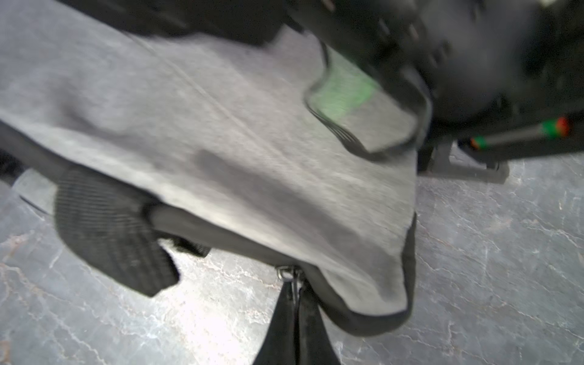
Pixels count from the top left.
Operator: depth from camera for the point at (483,326)
[A] 15.6 cm
[B] 4.2 cm
[C] 8.1 cm
[D] 29.9 cm
Robot: [A]
Operator: Next, the distance between the point at (126,301) and the point at (479,241).
[A] 15.8 cm
[B] 29.2 cm
Robot: [B]
Operator: How far away does the point at (319,344) sit from the point where this was shot?
[A] 11.3 cm
[B] 1.7 cm
[C] 6.0 cm
[D] 3.2 cm
Robot: [C]
Operator: How far is the point at (126,301) from me, looking through this camera?
[A] 3.4 cm
[B] 1.6 cm
[C] 7.4 cm
[D] 15.9 cm
Robot: [D]
Operator: the depth at the point at (302,306)?
[A] 4.6 cm
[B] 7.5 cm
Robot: [B]
Operator: The point at (413,352) — depth?
[A] 32.7 cm
[B] 15.1 cm
Robot: [B]
